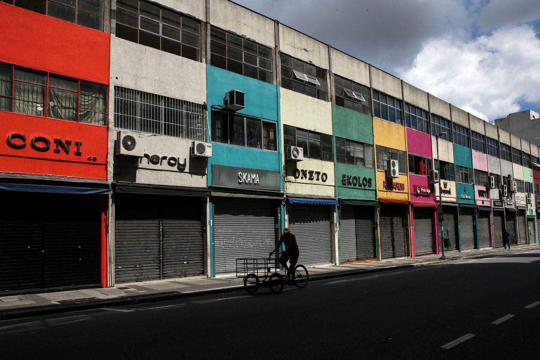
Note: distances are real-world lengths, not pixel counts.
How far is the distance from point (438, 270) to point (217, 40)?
13.9 m

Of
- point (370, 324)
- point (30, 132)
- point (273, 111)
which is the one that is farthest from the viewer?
point (273, 111)

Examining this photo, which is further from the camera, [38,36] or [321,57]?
[321,57]

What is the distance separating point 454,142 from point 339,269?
22.0m

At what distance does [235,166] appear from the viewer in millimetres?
19047

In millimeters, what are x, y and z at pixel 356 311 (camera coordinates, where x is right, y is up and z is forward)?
(1780, -2719, 9055)

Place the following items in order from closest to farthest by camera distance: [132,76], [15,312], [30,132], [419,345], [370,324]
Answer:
1. [419,345]
2. [370,324]
3. [15,312]
4. [30,132]
5. [132,76]

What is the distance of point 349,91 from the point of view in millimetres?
26609

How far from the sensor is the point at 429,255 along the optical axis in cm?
3178

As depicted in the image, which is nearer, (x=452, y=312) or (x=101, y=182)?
(x=452, y=312)

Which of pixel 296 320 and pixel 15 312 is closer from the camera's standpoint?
pixel 296 320

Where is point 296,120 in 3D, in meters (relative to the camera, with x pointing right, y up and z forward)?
(1.38, 3.05, 22.59)

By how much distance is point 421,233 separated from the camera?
31578 millimetres

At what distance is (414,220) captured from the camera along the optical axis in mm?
30969

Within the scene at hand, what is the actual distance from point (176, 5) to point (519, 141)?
155ft

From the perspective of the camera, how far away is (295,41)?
2331 cm

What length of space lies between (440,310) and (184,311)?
5.43m

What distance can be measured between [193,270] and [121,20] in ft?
32.4

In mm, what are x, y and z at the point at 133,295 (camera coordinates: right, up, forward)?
(-3942, -3345, 12680)

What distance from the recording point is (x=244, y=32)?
20688mm

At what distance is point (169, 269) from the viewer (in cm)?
1661

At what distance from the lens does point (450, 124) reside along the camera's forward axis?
3778 cm

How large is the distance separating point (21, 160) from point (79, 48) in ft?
14.3
